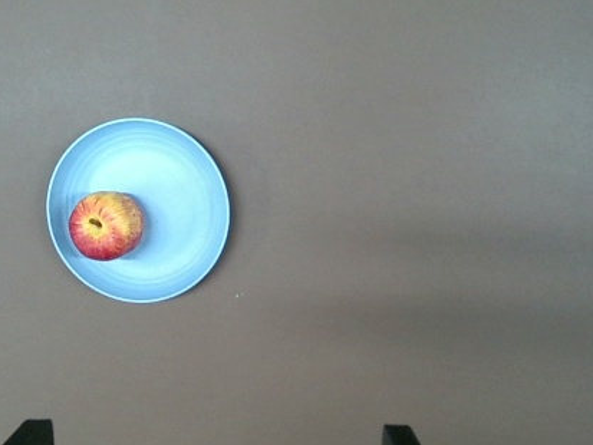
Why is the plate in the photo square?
The plate is not square; it is round.
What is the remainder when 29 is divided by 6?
The remainder is five.
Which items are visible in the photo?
The photo shows an apple, a blue plate, a plain greyish-brown surface, and two dark gripper tips at the lower edge.
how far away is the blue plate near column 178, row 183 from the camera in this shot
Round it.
24 in
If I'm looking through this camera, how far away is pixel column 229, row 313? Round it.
25 in
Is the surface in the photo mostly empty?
Yes, most of the surface is empty.
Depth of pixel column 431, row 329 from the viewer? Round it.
25 in
